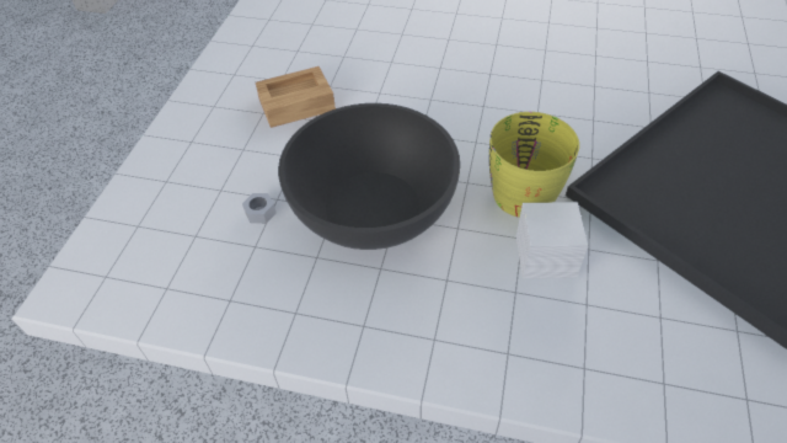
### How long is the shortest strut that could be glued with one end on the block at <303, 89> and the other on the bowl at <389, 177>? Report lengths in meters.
0.08

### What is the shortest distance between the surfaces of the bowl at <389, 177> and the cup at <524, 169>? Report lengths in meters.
0.03

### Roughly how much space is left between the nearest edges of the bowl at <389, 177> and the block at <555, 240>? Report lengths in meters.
0.06

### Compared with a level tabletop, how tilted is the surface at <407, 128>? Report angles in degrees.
74

